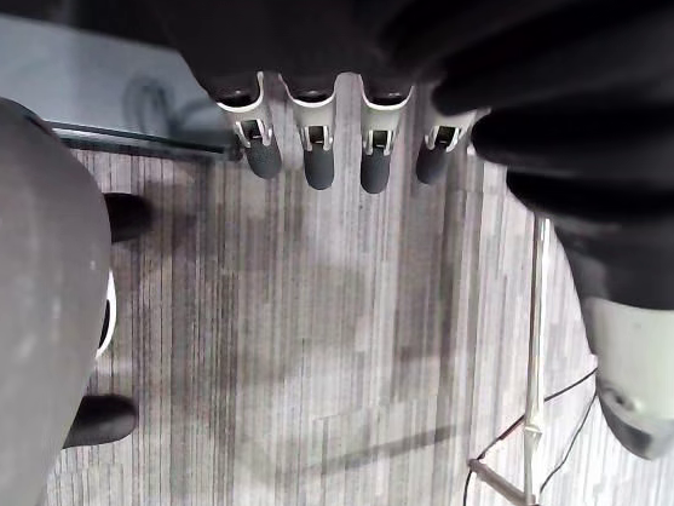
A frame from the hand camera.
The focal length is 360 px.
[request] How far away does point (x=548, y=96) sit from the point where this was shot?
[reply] 60 millimeters
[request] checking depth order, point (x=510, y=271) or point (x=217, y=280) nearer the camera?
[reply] point (x=217, y=280)
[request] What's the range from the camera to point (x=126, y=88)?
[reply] 407 millimeters
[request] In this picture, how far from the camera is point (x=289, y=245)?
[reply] 627 millimeters
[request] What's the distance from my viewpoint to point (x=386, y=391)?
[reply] 720 millimeters
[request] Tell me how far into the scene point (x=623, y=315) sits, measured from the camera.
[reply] 81 millimeters
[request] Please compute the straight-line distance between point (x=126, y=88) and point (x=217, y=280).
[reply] 279 millimeters
